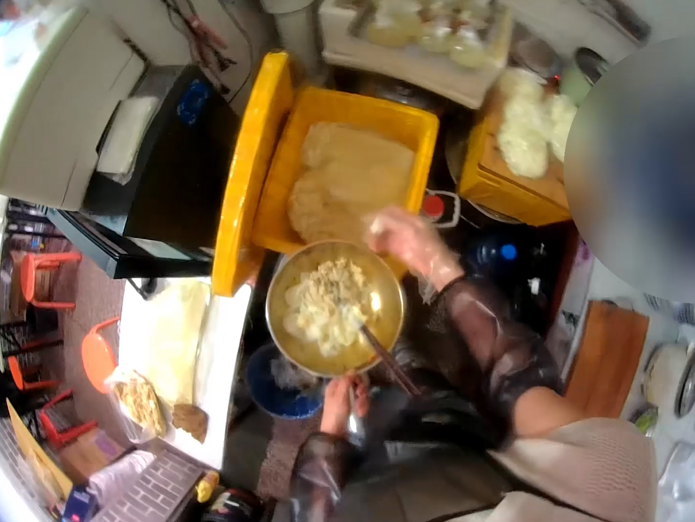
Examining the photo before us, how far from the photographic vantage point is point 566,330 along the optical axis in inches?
22.61

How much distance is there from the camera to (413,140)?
736 millimetres

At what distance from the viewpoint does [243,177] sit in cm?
44.9

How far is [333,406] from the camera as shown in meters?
0.441

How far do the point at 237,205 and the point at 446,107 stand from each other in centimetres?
77.4

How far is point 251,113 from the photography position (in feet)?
1.422

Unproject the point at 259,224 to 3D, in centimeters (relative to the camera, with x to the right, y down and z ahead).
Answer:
(-21.6, -8.8, 70.5)

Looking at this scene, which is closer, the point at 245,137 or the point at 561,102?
the point at 245,137

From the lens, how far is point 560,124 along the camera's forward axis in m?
0.562

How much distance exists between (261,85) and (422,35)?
0.331 meters

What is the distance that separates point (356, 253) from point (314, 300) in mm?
120

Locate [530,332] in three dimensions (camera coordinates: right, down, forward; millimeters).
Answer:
(268, 107, 371)

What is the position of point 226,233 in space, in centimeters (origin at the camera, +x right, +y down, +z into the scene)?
(-19.9, -4.6, 45.9)

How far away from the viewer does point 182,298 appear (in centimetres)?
78.4

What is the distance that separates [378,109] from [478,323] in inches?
22.82

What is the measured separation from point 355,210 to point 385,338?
359 mm

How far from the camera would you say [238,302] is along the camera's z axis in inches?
32.78

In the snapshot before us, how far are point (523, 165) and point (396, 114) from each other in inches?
13.25

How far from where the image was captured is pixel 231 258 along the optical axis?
1.541ft
